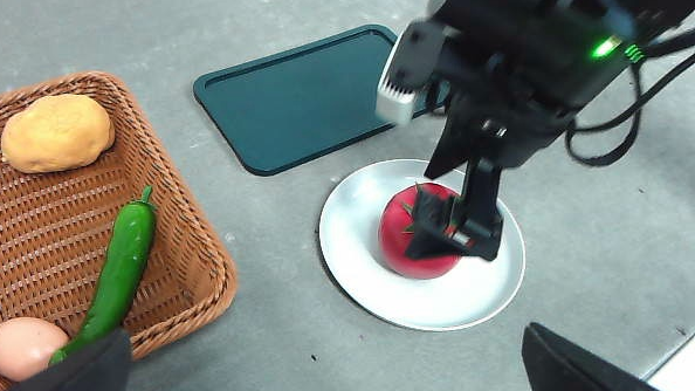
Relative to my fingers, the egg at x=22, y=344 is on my left.
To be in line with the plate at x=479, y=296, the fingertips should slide 0.129 metres to the right.
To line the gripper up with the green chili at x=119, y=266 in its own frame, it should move 0.163 metres to the left and 0.112 metres down.
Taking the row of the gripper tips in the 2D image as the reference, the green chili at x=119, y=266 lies above it.
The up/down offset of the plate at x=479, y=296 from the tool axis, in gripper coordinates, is 0.158 metres down.
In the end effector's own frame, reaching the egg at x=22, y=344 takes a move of 0.208 metres to the left, 0.139 metres down and 0.202 metres forward.
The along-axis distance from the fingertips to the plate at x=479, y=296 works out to 0.301 metres.
